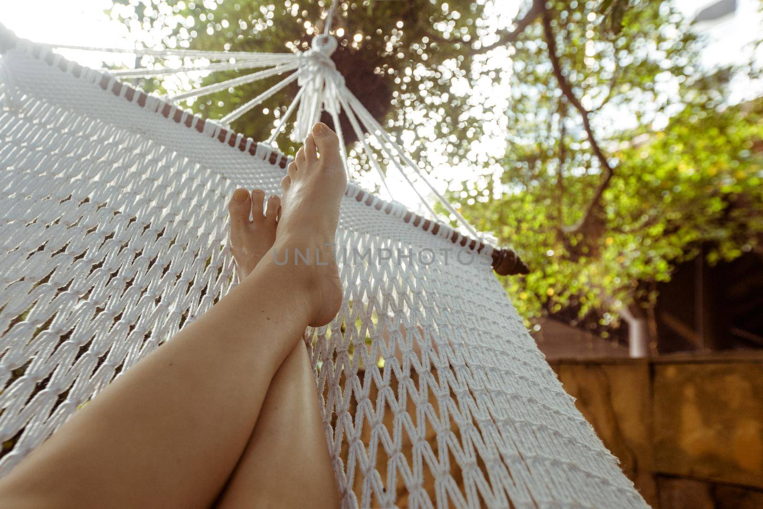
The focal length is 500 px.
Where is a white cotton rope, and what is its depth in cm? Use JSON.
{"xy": [175, 51], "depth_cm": 113.5}
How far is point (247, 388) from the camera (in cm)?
56.6
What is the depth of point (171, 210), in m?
0.896
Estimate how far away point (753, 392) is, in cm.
120.2
